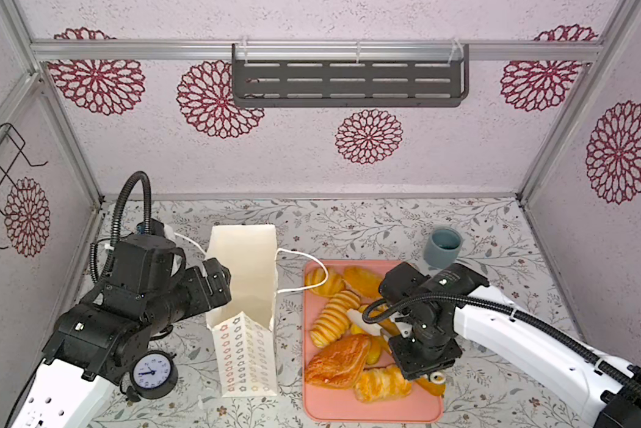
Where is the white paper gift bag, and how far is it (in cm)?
(243, 324), 72.4 cm
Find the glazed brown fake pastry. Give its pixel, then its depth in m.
(339, 364), 0.856 m
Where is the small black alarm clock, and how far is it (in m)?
(153, 374), 0.893 m
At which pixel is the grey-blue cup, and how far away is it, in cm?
(441, 250), 104.8 cm
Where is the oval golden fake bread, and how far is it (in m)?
(354, 276), 1.021 m
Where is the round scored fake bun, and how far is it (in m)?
(330, 282), 1.014 m
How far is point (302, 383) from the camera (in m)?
0.90
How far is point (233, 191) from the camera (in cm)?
128.7
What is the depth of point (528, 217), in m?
1.27
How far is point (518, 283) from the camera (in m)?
1.07
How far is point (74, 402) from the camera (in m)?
0.43
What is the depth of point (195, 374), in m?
0.92
